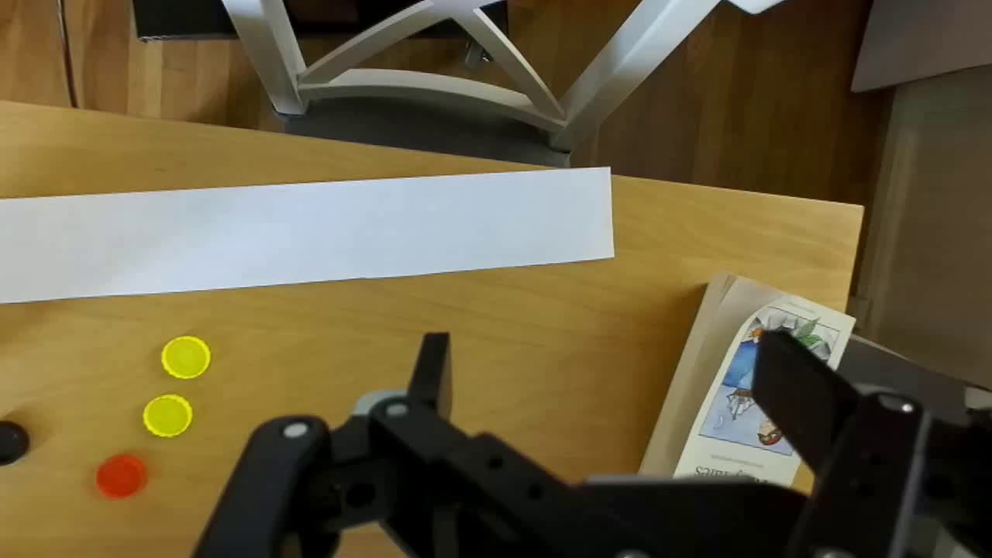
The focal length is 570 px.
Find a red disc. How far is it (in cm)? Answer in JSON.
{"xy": [120, 477], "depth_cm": 42.5}
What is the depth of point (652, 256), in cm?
48.0
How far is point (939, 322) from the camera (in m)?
1.199
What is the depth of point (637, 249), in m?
0.477
